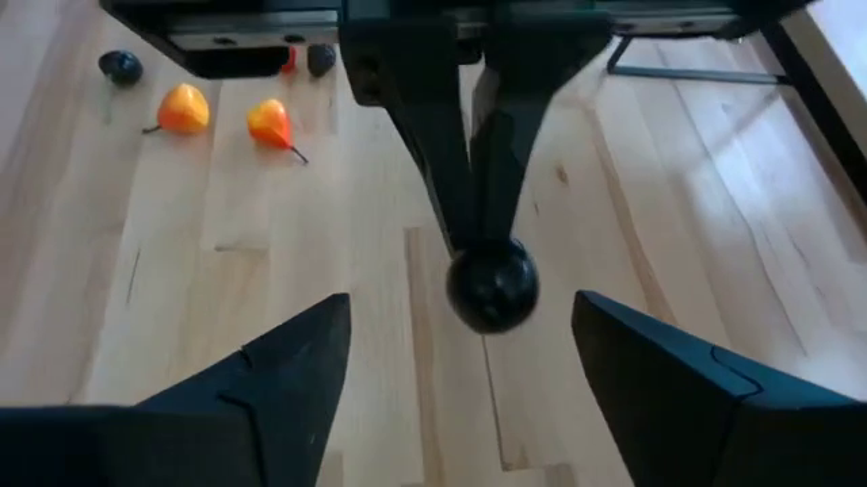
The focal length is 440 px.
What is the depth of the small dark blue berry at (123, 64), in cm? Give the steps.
Physical span ≈ 2.4 cm
Endpoints: (109, 79), (133, 55)
Apparent span = √((133 − 109)² + (79 − 55)²) = 34 px
Distance = focal length × physical span ÷ apparent span = 440 × 2.4 ÷ 34 = 31.1 cm
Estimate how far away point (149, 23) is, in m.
0.115
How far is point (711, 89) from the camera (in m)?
0.416
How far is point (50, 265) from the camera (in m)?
0.259
